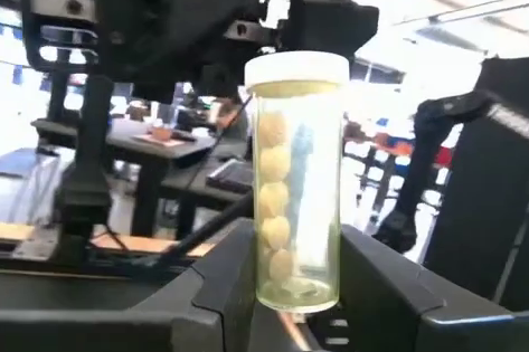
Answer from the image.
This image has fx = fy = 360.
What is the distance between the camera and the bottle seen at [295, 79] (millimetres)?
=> Around 85 mm.
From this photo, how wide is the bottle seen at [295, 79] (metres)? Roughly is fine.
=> I'd say 0.02 m.
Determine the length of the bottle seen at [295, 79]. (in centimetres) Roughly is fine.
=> 7 cm, roughly.
